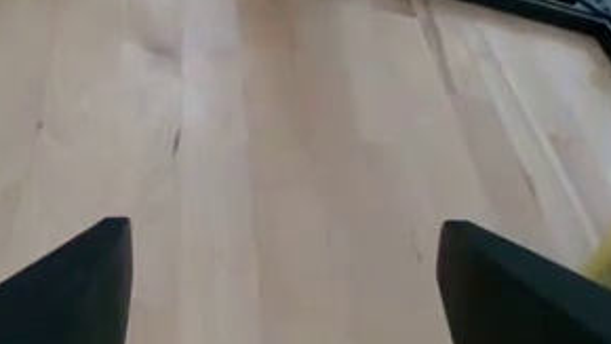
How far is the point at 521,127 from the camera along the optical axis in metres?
0.62

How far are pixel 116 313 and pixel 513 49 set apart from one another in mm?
675

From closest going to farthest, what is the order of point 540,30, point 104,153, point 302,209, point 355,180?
point 104,153 < point 302,209 < point 355,180 < point 540,30

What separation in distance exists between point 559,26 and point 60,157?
1.955 feet

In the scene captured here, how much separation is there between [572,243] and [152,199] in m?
0.32

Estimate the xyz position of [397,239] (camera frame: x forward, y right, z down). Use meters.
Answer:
(0.470, 0.059, 0.044)

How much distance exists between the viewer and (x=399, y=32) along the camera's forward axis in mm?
648

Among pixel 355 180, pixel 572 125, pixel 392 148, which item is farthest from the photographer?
pixel 572 125

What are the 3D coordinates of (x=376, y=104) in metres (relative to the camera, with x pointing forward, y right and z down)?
(0.561, 0.055, -0.055)

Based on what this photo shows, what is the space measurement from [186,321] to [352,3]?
389 mm

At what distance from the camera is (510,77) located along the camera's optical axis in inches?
26.44

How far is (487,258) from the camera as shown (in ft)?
0.31

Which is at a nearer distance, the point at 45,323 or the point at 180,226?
the point at 45,323

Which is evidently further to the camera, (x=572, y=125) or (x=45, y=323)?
(x=572, y=125)

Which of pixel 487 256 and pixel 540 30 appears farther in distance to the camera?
pixel 540 30

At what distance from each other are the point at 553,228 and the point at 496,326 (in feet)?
1.57

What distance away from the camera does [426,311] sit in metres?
0.44

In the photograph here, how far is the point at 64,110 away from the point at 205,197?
4.23 inches

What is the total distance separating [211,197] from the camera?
1.407 feet

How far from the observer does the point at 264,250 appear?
0.42 metres

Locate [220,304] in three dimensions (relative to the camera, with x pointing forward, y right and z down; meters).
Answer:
(0.381, -0.048, 0.073)

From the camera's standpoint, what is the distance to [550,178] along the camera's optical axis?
586 mm

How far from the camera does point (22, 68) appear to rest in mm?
437
